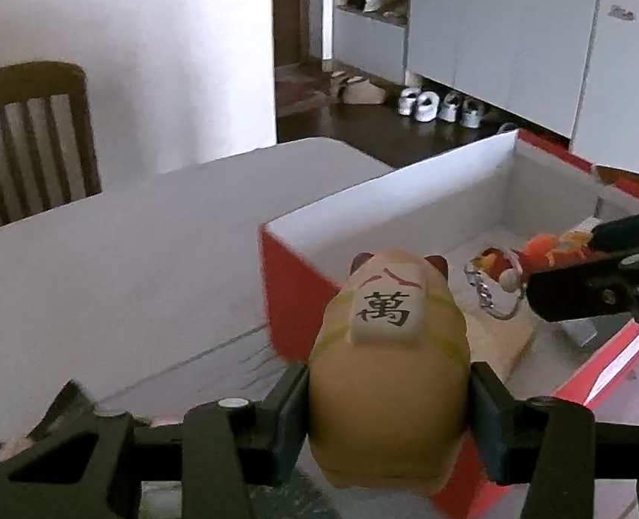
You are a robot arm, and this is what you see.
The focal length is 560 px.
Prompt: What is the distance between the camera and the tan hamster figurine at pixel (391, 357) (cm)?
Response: 13.1

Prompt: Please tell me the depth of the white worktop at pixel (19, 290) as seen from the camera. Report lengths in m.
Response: 0.481

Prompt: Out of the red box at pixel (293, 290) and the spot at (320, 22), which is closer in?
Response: red box at pixel (293, 290)

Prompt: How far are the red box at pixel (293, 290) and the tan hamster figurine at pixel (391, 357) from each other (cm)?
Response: 22.9

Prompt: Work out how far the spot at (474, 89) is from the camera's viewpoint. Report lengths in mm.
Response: 2321

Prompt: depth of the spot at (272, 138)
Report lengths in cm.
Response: 151.3

